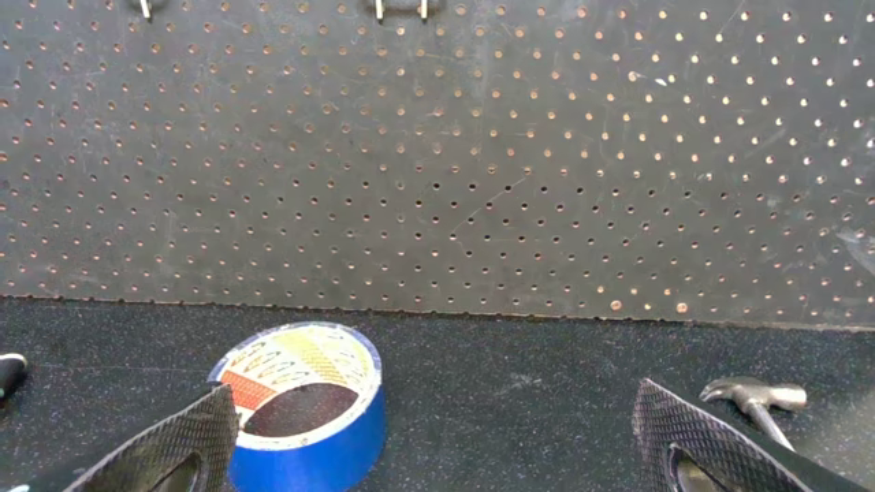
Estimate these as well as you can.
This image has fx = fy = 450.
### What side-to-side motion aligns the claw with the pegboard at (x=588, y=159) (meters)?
Roughly 0.103 m right.

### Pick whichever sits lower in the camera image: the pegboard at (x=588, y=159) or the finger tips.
In the camera image, the finger tips appear lower than the pegboard at (x=588, y=159).

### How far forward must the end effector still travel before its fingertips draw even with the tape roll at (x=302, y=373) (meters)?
It's 0.141 m.

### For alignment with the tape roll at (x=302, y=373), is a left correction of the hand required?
yes

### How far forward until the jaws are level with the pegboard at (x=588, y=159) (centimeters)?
Roughly 23.7 cm.

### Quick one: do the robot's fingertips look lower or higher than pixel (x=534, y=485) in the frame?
The robot's fingertips are higher in the frame.

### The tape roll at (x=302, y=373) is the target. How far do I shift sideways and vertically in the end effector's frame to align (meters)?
It's 0.088 m left and 0.132 m down.

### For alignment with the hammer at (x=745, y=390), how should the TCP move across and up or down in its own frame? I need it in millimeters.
It's 189 mm right and 132 mm down in the gripper's frame.

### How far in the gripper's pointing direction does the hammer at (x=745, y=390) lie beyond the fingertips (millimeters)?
Close to 131 mm.

